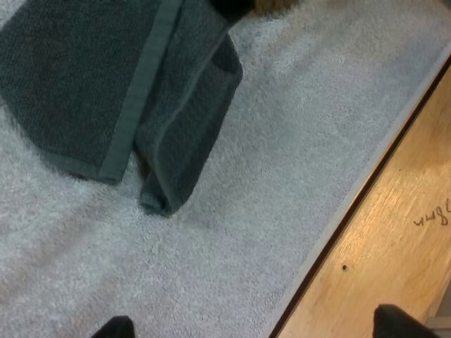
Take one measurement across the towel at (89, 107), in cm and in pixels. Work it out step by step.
Physical span ≈ 14.5 cm
Edges: (10, 107), (227, 107)
Span in pixels = 227 - 10 = 217 px
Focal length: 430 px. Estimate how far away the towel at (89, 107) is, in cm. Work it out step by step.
Depth = focal length × physical span / span in pixels = 430 × 14.5 / 217 = 28.7 cm
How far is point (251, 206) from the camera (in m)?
0.315
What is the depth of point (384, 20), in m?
0.419
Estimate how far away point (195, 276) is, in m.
0.287
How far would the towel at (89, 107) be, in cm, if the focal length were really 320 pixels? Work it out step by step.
Depth = focal length × physical span / span in pixels = 320 × 14.5 / 217 = 21.4 cm
